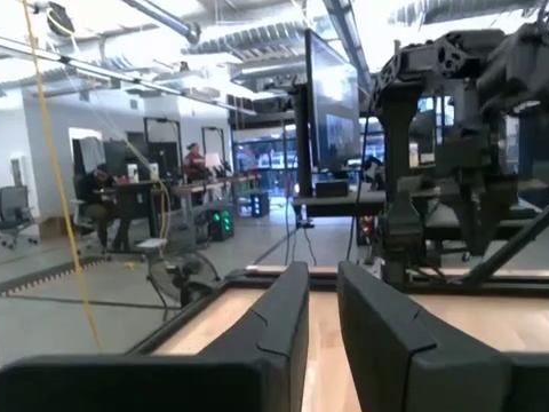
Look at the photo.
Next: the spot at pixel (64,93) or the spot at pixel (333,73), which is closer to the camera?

The spot at pixel (333,73).

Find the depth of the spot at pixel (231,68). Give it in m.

4.99 metres.

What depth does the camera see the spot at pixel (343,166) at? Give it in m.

1.40 metres.

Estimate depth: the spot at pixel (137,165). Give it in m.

4.53 metres.

